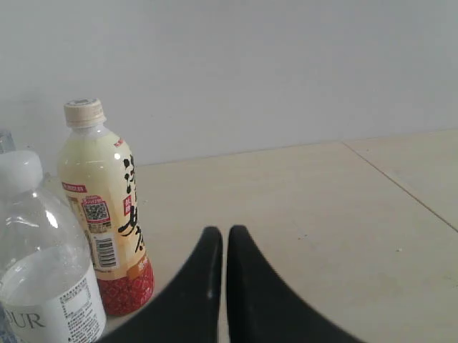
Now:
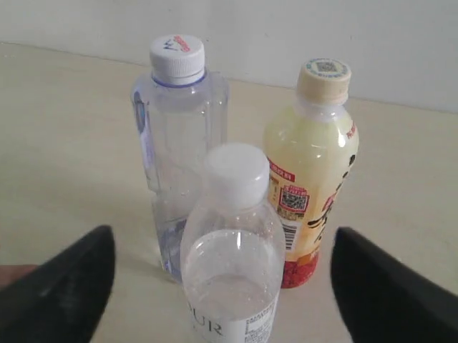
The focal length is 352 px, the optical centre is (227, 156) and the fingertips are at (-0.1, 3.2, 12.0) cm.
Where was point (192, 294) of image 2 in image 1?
[2, 291]
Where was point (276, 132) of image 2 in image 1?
[63, 161]
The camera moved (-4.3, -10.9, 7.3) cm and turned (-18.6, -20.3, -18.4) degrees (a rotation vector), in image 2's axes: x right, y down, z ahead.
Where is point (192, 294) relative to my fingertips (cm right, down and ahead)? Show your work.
Match in image 1: (2, 291)
Lens distortion: small
Corrected for the turn = (2, 291) rotated by (18.6, 20.3, 18.4) degrees = (146, 116)
Disparity in y = 116 - 294 = -178 px
Pixels from centre = 116 - 156 = -40 px
Depth = (focal length * move down - pixels from centre * move ahead) / disparity = (352 * (-10.9) - (-40) * 7.3) / (-178) = (-3836.8 - (-292)) / (-178) = -3544.8 / (-178) = 19.9 cm
Right of the camera = (x - centre x) * depth / focal length = (192 - 227) * 19.9 / 352 = -2.0 cm
Down from the camera = (y - centre y) * depth / focal length = (294 - 156) * 19.9 / 352 = 7.8 cm
Offset = (right, down, depth) - fingertips = (-2.0, 7.8, 19.9) - (-0.1, 3.2, 12.0) = (-1.9, 4.6, 7.9) cm
Between the fingers? no
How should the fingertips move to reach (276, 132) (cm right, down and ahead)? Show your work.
Match in image 1: (63, 161)
Lens distortion: small
Corrected for the turn = (63, 161) rotated by (18.6, 20.3, 18.4) degrees = (216, 17)
Disparity in y = 17 - 132 = -115 px
Pixels from centre = 17 - 156 = -139 px
Depth = (focal length * move down - pixels from centre * move ahead) / disparity = (352 * (-10.9) - (-139) * 7.3) / (-115) = (-3836.8 - (-1014.7)) / (-115) = -2822.1 / (-115) = 24.5 cm
Right of the camera = (x - centre x) * depth / focal length = (276 - 227) * 24.5 / 352 = 3.4 cm
Down from the camera = (y - centre y) * depth / focal length = (132 - 156) * 24.5 / 352 = -1.7 cm
Offset = (right, down, depth) - fingertips = (3.4, -1.7, 24.5) - (-0.1, 3.2, 12.0) = (3.5, -4.9, 12.5) cm
Between the fingers? no
